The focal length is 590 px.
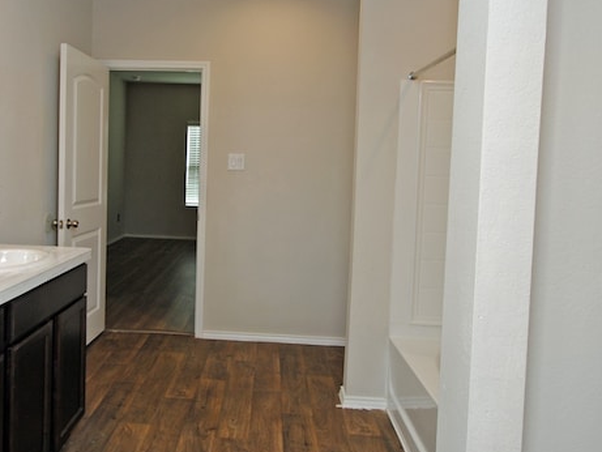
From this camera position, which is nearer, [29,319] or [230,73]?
[29,319]

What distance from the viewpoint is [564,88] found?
3.46ft

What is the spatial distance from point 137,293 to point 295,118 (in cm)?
255

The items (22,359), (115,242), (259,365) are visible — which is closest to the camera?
(22,359)

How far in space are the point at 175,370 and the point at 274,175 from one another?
1539 mm

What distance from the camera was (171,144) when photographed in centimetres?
977

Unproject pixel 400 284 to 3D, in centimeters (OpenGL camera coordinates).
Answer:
(54, -32, -316)

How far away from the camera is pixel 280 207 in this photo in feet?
14.3

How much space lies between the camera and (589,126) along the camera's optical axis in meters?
1.06

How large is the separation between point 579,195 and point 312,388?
8.70 feet

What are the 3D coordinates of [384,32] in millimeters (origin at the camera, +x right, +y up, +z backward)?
(442, 1021, -3088)

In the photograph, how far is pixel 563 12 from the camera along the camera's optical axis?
105cm

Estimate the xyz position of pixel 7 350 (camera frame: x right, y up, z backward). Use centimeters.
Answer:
(-95, -40, -195)

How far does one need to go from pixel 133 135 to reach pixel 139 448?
7737 millimetres

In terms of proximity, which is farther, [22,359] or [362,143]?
[362,143]

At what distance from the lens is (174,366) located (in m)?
3.78

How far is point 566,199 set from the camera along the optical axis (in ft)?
3.48

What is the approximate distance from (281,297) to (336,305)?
41cm

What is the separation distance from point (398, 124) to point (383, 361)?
4.22 ft

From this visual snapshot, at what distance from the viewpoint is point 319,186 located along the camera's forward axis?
4.33 metres

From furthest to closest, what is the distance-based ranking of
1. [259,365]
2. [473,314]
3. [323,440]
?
[259,365] > [323,440] > [473,314]

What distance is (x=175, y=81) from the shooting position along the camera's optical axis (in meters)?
9.30

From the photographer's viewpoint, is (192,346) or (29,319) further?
(192,346)
